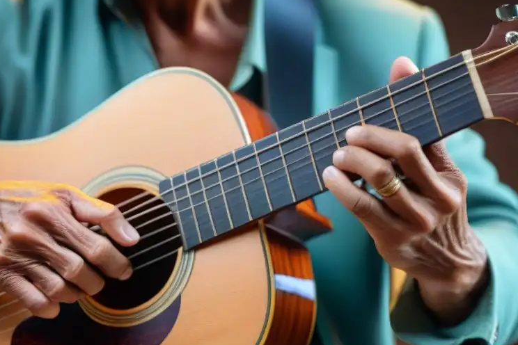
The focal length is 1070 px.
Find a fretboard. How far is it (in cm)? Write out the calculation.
Location: (313, 151)
Endpoints: (174, 214), (471, 80)
Size in pixels = √((471 − 174)² + (214 − 80)²) = 326 px
Real size ≈ 28.6 cm
Distance = focal length × real size / size in pixels = 1070 × 28.6 / 326 = 93.9 cm
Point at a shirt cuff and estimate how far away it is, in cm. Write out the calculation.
Location: (453, 336)
Endpoints: (392, 321), (498, 323)
Size in pixels = √((498 − 392)² + (323 − 321)²) = 106 px
Real size ≈ 10.2 cm
Distance = focal length × real size / size in pixels = 1070 × 10.2 / 106 = 103.0 cm
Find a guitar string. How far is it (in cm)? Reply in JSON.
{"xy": [291, 137], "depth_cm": 94.5}
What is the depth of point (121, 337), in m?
1.030
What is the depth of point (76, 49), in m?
1.236
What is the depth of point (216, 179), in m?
0.989
